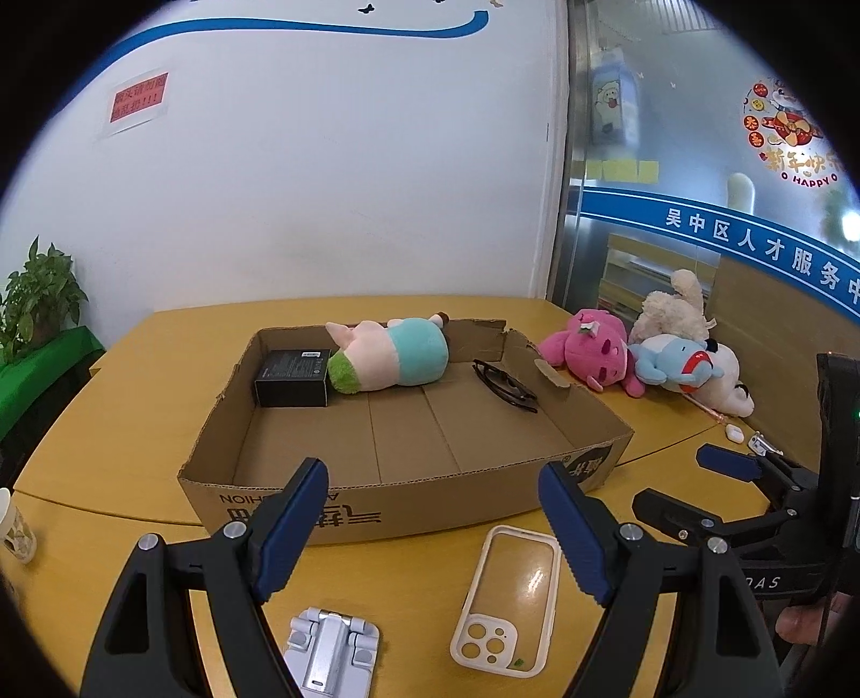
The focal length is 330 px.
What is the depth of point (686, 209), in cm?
57.6
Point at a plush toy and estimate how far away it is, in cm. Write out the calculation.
Position in the image: (407, 352)
Opposite edges: (329, 359), (448, 349)
Apparent size = √((448 - 329)² + (359 - 349)²) = 119 px
Physical size ≈ 17.1 cm
Distance from the camera = focal length · physical size / apparent size = 330 · 17.1 / 119 = 47.4 cm
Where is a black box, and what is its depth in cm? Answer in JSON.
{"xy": [291, 379], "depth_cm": 40.9}
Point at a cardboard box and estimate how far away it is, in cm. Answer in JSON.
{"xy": [434, 456], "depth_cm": 37.4}
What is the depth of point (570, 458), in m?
0.28
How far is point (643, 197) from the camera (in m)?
0.70
